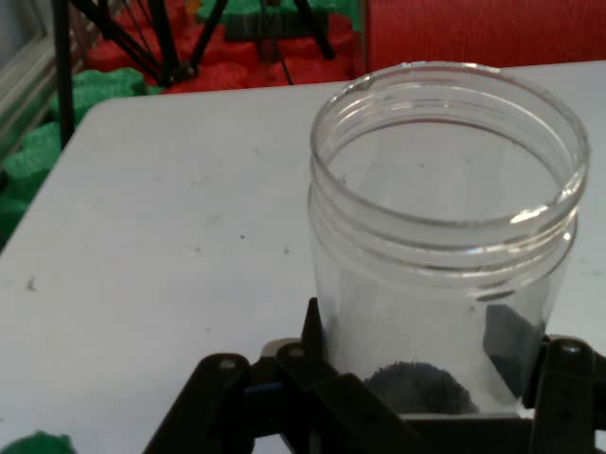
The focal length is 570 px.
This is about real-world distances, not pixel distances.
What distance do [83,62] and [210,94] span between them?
379mm

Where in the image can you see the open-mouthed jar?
[439, 245]

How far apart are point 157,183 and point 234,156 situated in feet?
0.251

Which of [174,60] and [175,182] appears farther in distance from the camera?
[174,60]

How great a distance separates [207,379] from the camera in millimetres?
130

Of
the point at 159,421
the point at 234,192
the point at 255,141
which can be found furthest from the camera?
the point at 255,141

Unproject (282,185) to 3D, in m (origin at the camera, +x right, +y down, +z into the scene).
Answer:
(-0.018, -0.037, 0.503)

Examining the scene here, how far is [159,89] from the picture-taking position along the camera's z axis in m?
0.840

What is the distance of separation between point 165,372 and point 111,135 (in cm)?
32.9

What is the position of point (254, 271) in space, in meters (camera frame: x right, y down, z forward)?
(-0.036, 0.033, 0.421)

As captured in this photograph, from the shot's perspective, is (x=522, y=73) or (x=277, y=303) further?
(x=522, y=73)

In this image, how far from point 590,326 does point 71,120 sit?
559mm

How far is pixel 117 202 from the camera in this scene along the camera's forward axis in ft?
1.657

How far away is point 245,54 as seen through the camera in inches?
34.98

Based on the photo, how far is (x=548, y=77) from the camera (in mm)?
612

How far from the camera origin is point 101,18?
26.08 inches

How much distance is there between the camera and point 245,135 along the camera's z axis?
57.8cm

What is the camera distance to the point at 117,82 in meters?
0.834
